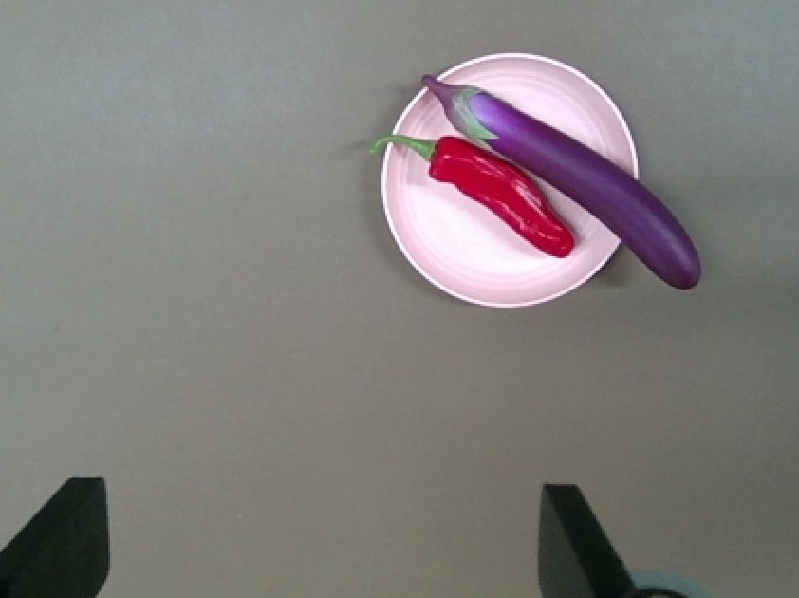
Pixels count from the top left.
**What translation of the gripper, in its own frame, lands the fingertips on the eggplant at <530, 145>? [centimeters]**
12.7 centimeters to the right; 10.5 centimeters up; 38.7 centimeters forward

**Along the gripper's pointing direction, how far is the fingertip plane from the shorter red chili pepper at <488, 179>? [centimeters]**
~40.8 centimeters

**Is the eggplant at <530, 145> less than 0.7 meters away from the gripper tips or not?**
Yes

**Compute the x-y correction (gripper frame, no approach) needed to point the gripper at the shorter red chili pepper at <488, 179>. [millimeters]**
100 millimeters to the right; 80 millimeters up

